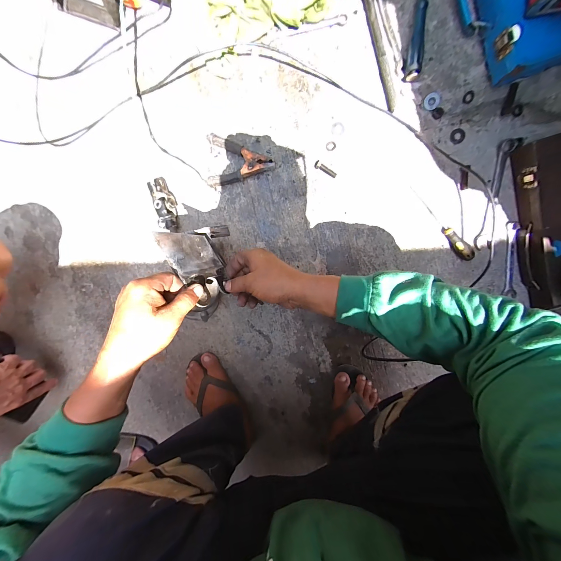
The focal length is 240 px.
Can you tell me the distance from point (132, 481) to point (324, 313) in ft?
0.86

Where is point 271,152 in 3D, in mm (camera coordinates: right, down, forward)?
(-19, -267, 503)

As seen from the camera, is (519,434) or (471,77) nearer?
(519,434)

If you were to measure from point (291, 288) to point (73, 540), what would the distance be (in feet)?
0.91

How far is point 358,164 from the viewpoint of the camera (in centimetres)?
49.4

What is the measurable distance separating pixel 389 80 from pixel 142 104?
50.0 cm

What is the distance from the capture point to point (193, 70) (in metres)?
0.49

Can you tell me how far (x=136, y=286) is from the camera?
0.28 metres

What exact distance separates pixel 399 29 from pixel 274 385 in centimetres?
78.1

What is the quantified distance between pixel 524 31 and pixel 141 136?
703 millimetres

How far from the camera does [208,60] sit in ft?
1.57

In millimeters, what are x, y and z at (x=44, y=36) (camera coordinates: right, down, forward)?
(-502, -518, 514)

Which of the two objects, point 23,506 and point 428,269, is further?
point 428,269

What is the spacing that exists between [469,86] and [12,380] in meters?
1.03

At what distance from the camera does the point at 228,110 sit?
500mm

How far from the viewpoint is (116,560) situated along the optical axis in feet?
0.55

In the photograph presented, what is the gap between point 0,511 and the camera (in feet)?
0.75

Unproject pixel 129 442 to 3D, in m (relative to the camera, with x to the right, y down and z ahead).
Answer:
(-0.378, 0.406, 0.606)

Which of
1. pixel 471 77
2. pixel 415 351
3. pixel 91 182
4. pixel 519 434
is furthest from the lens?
pixel 91 182

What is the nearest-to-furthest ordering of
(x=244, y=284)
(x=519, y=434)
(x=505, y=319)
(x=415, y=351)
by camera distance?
(x=519, y=434) < (x=505, y=319) < (x=415, y=351) < (x=244, y=284)

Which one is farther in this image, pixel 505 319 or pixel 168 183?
pixel 168 183

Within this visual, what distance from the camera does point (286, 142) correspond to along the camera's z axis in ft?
1.64

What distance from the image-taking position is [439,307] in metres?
0.25
